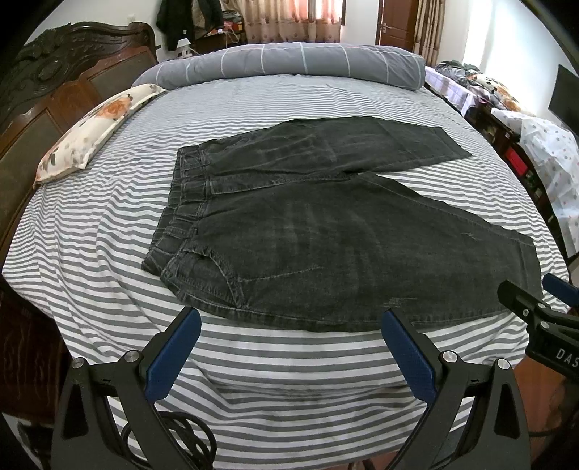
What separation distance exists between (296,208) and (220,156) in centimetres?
20.8

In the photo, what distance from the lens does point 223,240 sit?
30.0 centimetres

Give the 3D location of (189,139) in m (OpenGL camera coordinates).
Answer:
(-0.245, 0.256, -0.460)

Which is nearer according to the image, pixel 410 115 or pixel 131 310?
pixel 131 310

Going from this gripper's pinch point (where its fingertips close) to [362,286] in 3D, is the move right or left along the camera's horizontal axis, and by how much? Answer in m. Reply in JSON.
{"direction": "right", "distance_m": 0.090}

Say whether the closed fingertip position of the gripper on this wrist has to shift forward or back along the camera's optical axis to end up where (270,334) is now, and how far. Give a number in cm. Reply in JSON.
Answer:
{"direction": "forward", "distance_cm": 11.3}

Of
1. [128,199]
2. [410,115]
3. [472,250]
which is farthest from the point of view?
[410,115]

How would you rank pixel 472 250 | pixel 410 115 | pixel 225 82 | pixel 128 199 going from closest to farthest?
pixel 472 250 < pixel 128 199 < pixel 410 115 < pixel 225 82

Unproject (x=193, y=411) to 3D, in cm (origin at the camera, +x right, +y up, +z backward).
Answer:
(-11.3, -19.5, -18.7)

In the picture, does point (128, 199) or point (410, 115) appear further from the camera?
point (410, 115)

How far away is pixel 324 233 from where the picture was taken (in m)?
0.31

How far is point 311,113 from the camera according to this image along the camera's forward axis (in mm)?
522

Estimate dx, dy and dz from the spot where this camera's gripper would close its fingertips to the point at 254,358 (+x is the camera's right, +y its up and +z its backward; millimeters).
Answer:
(-41, -96, -100)

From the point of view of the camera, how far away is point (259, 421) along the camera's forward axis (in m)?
0.20

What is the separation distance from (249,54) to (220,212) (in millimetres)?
934

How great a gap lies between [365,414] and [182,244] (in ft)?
1.08

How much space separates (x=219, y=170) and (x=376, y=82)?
3.105ft

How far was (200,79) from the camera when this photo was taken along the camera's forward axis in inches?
31.35

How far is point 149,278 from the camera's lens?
0.901ft

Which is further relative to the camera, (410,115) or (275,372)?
(410,115)

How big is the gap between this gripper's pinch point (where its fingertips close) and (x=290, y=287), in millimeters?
139

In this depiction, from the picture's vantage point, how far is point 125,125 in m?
0.58

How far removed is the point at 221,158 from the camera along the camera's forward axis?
0.40 m

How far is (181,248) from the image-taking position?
295 millimetres

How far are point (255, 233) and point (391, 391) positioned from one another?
0.902 ft

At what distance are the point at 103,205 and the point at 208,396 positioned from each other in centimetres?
42.1

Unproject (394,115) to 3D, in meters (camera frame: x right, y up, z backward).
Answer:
(0.328, 0.405, -0.561)
